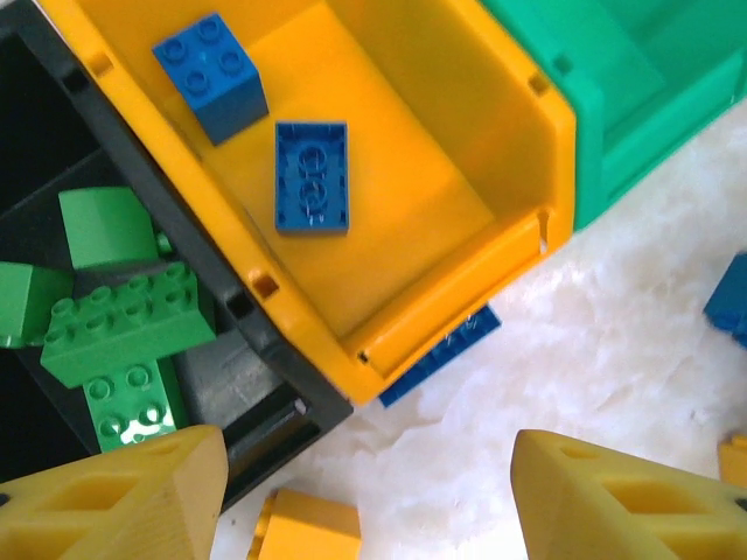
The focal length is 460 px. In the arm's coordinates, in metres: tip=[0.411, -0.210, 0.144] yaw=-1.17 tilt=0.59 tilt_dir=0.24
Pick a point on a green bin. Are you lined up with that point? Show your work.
Green bin: pixel (654, 128)
Spot straight below the gripper: (345, 400)
Offset right in the image ~ 0.129 m
Offset up in the image ~ 0.113 m
Image right, in the arm's axes = (cos(yaw), sin(yaw)) = (cos(-1.17), sin(-1.17)) = (0.390, -0.921)
Image up, in the arm's axes = (-sin(yaw), cos(yaw)) = (0.921, 0.390)
Move = offset right * image right + offset up * image up = 0.129 * (0.390, -0.921) + 0.113 * (0.921, 0.390) = (0.154, -0.075) m
Target = tip + move = (0.411, -0.210) + (0.154, -0.075) = (0.565, -0.285) m
Length of the move = sqrt(0.154**2 + (-0.075)**2) = 0.171 m
Lined up (within 0.02 m)? 0.171 >= 0.02, so no
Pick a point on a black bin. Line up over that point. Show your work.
Black bin: pixel (280, 426)
Spot straight below the gripper: (345, 400)
Offset right in the image ~ -0.025 m
Offset up in the image ~ -0.010 m
Image right, in the arm's axes = (cos(yaw), sin(yaw)) = (cos(-1.17), sin(-1.17)) = (0.390, -0.921)
Image up, in the arm's axes = (-sin(yaw), cos(yaw)) = (0.921, 0.390)
Move = offset right * image right + offset up * image up = -0.025 * (0.390, -0.921) + (-0.010) * (0.921, 0.390) = (-0.019, 0.019) m
Target = tip + move = (0.411, -0.210) + (-0.019, 0.019) = (0.392, -0.191) m
Length of the move = sqrt((-0.019)**2 + 0.019**2) = 0.027 m
Lined up to begin with (within 0.02 m)? 0.027 >= 0.02, so no
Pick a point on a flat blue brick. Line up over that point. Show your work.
Flat blue brick: pixel (449, 344)
Spot straight below the gripper: (345, 400)
Offset right in the image ~ 0.048 m
Offset up in the image ~ 0.021 m
Image right, in the arm's axes = (cos(yaw), sin(yaw)) = (cos(-1.17), sin(-1.17)) = (0.390, -0.921)
Image up, in the arm's axes = (-sin(yaw), cos(yaw)) = (0.921, 0.390)
Move = offset right * image right + offset up * image up = 0.048 * (0.390, -0.921) + 0.021 * (0.921, 0.390) = (0.038, -0.036) m
Target = tip + move = (0.411, -0.210) + (0.038, -0.036) = (0.449, -0.246) m
Length of the move = sqrt(0.038**2 + (-0.036)**2) = 0.052 m
Lined up to begin with (within 0.02 m)? 0.052 >= 0.02, so no
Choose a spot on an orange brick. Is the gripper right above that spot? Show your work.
Orange brick: pixel (306, 525)
Spot straight below the gripper: (345, 400)
Offset right in the image ~ -0.015 m
Offset up in the image ~ -0.051 m
Image right, in the arm's axes = (cos(yaw), sin(yaw)) = (cos(-1.17), sin(-1.17)) = (0.390, -0.921)
Image up, in the arm's axes = (-sin(yaw), cos(yaw)) = (0.921, 0.390)
Move = offset right * image right + offset up * image up = -0.015 * (0.390, -0.921) + (-0.051) * (0.921, 0.390) = (-0.053, -0.006) m
Target = tip + move = (0.411, -0.210) + (-0.053, -0.006) = (0.358, -0.216) m
Length of the move = sqrt((-0.053)**2 + (-0.006)**2) = 0.053 m
Lined up (within 0.02 m)? 0.053 >= 0.02, so no
